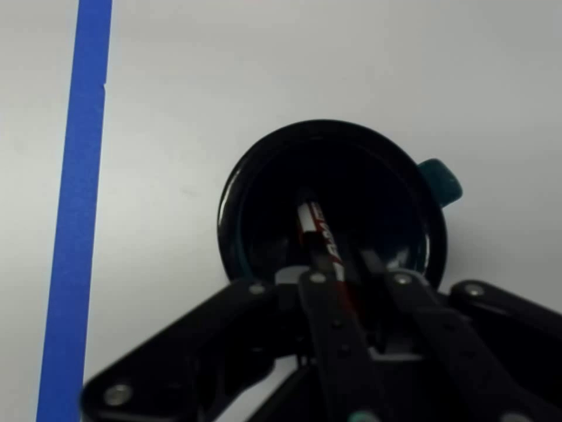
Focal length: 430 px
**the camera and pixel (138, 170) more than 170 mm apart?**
Yes.

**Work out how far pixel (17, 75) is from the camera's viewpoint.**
28 cm.

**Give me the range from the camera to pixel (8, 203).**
26 cm.

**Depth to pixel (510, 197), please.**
31 cm.

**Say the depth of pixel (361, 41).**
33 cm.

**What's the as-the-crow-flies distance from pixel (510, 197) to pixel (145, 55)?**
28 cm.

